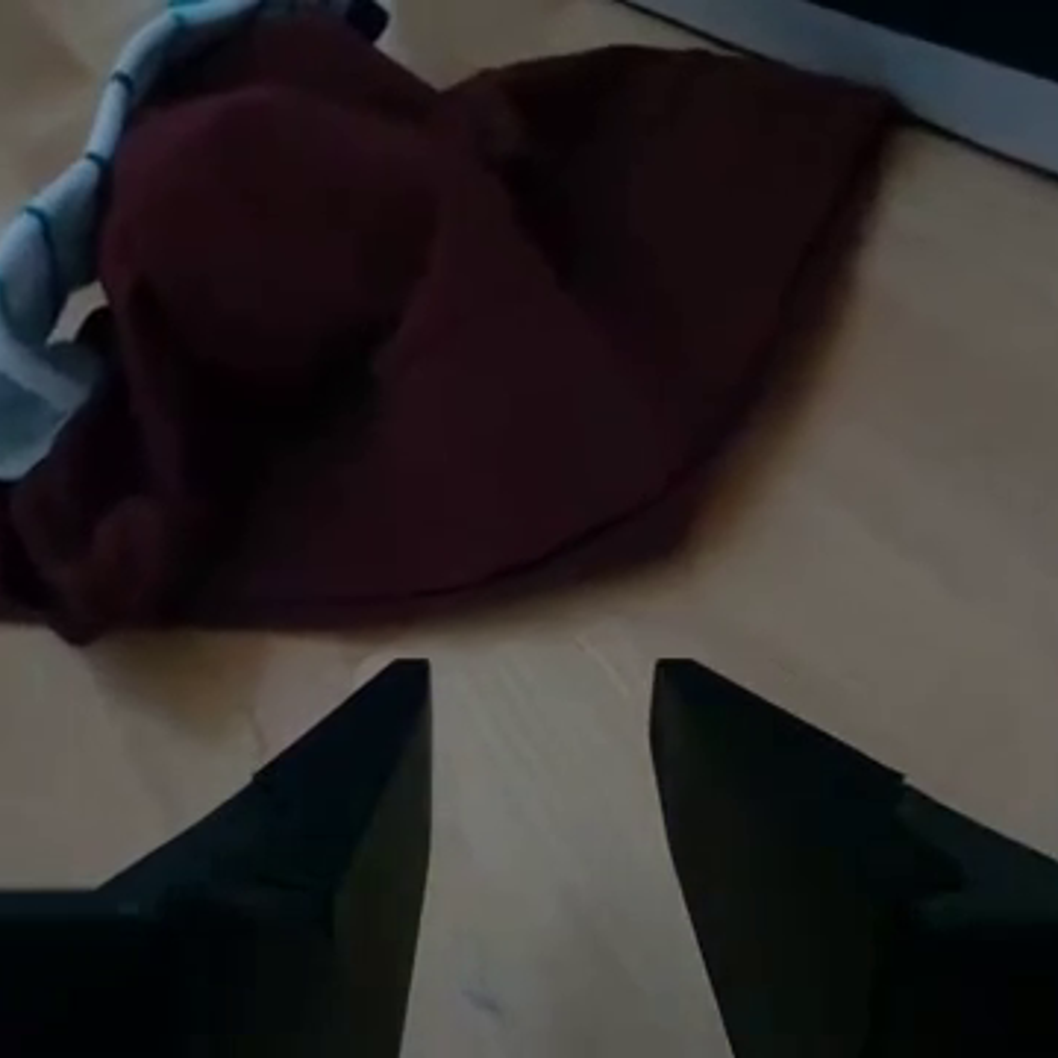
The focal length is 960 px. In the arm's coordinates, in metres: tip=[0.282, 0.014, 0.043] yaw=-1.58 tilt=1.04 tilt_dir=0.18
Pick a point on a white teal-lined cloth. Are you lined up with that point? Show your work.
White teal-lined cloth: at (4, 380)
Going straight down, the gripper lands at: (622, 844)
Offset right in the picture: about -0.101 m
Offset up in the picture: about 0.082 m
Picture right, in the arm's axes = (cos(yaw), sin(yaw)) = (cos(-1.58), sin(-1.58)) = (-0.009, -1.000)
Picture up, in the arm's axes = (-sin(yaw), cos(yaw)) = (1.000, -0.009)
Move = offset right * picture right + offset up * picture up = -0.101 * (-0.009, -1.000) + 0.082 * (1.000, -0.009) = (0.083, 0.100) m
Target = tip + move = (0.282, 0.014) + (0.083, 0.100) = (0.365, 0.114) m
Distance to move = sqrt(0.083^2 + 0.100^2) = 0.130 m
Lined up (within 0.02 m)? 0.130 >= 0.02, so no
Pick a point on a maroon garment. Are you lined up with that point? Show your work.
Maroon garment: at (459, 292)
Going straight down, the gripper lands at: (622, 844)
Offset right in the picture: about -0.014 m
Offset up in the picture: about 0.091 m
Picture right, in the arm's axes = (cos(yaw), sin(yaw)) = (cos(-1.58), sin(-1.58)) = (-0.009, -1.000)
Picture up, in the arm's axes = (-sin(yaw), cos(yaw)) = (1.000, -0.009)
Move = offset right * picture right + offset up * picture up = -0.014 * (-0.009, -1.000) + 0.091 * (1.000, -0.009) = (0.091, 0.013) m
Target = tip + move = (0.282, 0.014) + (0.091, 0.013) = (0.373, 0.027) m
Distance to move = sqrt(0.091^2 + 0.013^2) = 0.092 m
Lined up (within 0.02 m)? 0.092 >= 0.02, so no
